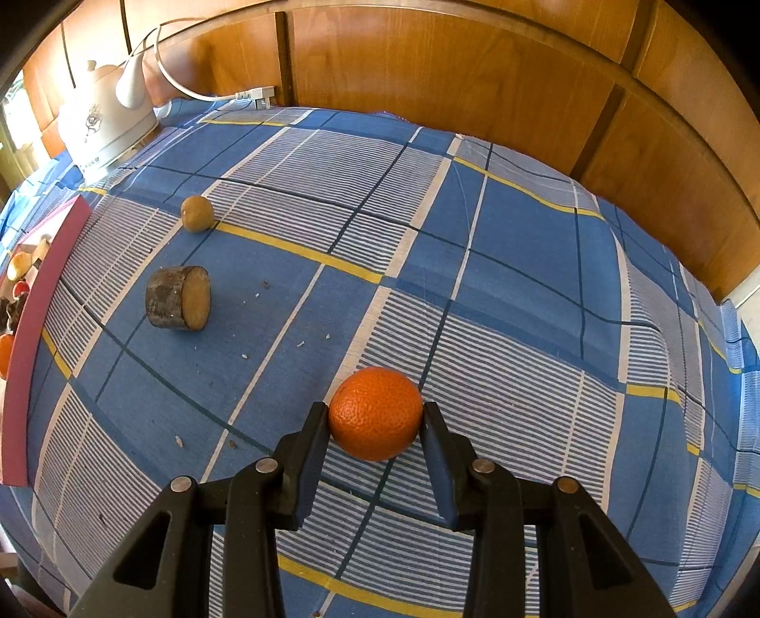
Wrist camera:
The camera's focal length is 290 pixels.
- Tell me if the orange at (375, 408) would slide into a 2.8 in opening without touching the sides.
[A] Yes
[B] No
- [A]
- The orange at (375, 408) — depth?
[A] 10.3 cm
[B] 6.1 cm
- [A]
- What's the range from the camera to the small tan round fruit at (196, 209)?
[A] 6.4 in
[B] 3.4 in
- [A]
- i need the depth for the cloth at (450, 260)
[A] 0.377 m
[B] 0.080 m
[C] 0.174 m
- [C]
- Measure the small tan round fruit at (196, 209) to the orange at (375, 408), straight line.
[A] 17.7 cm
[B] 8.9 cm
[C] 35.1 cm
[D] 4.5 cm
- [A]
